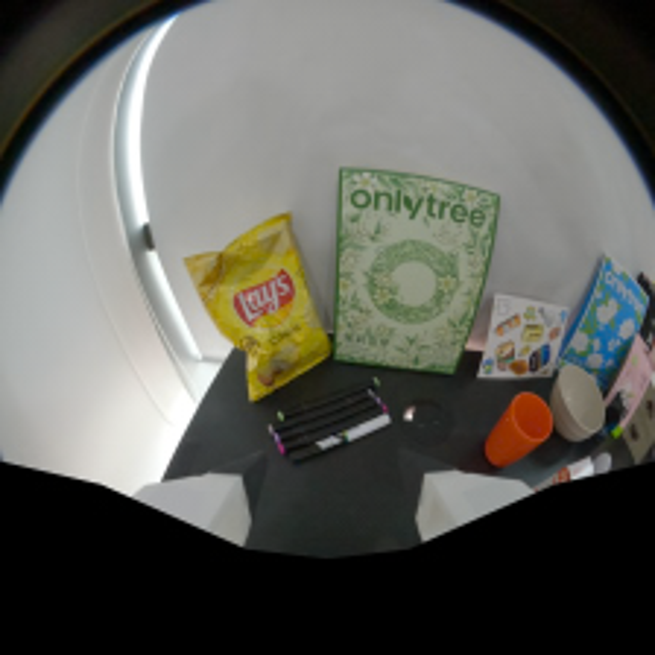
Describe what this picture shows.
A gripper faces a dark table holding a yellow bag of chips, a green patterned item, some pens, an orange cup, a pale bowl and other small things against a plain light wall.
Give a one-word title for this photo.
Tabletop
How far does the small picture card near (521, 337) lie from the point of view of this shot?
The depth is 34.9 cm.
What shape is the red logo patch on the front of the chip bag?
The red logo patch is roughly oval.
What is the distance between the camera and the black table near (337, 489)?
Approximately 25.9 cm.
